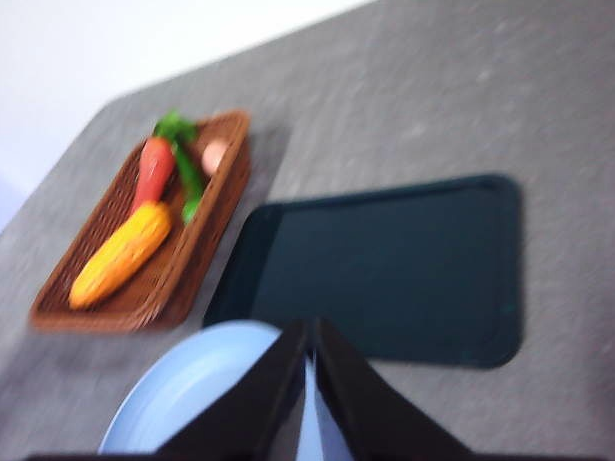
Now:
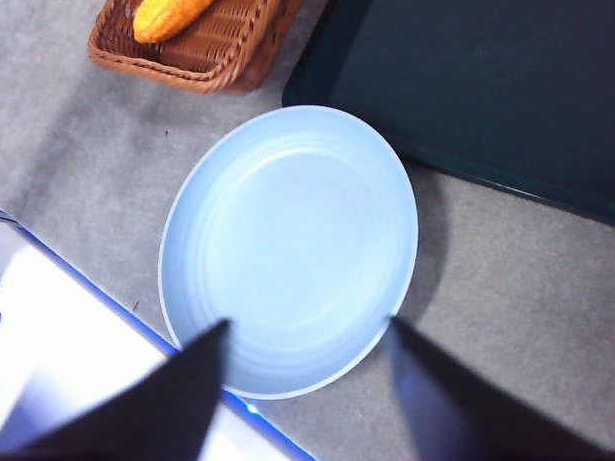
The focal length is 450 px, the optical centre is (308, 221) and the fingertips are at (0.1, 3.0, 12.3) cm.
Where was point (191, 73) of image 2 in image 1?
[119, 318]
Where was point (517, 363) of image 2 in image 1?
out of view
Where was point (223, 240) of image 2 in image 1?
out of view
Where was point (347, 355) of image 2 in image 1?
out of view
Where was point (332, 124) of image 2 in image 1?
[246, 338]
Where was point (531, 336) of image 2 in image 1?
out of view
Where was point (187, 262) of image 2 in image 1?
out of view
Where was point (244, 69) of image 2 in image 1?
[164, 308]
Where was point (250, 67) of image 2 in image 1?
[170, 307]
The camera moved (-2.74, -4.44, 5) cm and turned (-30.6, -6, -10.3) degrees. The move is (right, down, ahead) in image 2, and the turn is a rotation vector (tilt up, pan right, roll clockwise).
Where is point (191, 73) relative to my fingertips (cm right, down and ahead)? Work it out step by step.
In image 1: (119, 318)
Lens distortion: small
With the camera's turn undone = (119, 318) rotated by (30.6, 6, 10.3) degrees = (173, 40)
Disparity in y = 40 - 73 = -33 px
Pixels from centre = 40 - 221 = -181 px
Depth = (focal length * move down - pixels from centre * move ahead) / disparity = (450 * (-4.44) - (-181) * 5) / (-33) = (-1998 - (-905)) / (-33) = -1093 / (-33) = 33.1 cm
Right of the camera = (x - centre x) * depth / focal length = (191 - 308) * 33.1 / 450 = -8.6 cm
Down from the camera = (y - centre y) * depth / focal length = (73 - 221) * 33.1 / 450 = -10.9 cm
From the fingertips = (right, down, depth) - fingertips = (-8.6, -10.9, 33.1) - (0.1, 3.0, 12.3) = (-8.7, -13.9, 20.8) cm
Is that point where the fingertips would close? no
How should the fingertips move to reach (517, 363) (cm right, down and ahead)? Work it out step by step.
In image 1: out of view, so can't triangulate
Depth by eye: about 23.6 cm
Right of the camera = (x - centre x) * depth / focal length = (517 - 308) * 23.6 / 450 = 11.0 cm
Down from the camera = (y - centre y) * depth / focal length = (363 - 221) * 23.6 / 450 = 7.4 cm
From the fingertips = (right, down, depth) - fingertips = (11.0, 7.4, 23.6) - (0.1, 3.0, 12.3) = (10.9, 4.4, 11.3) cm
Is that point where the fingertips would close? no
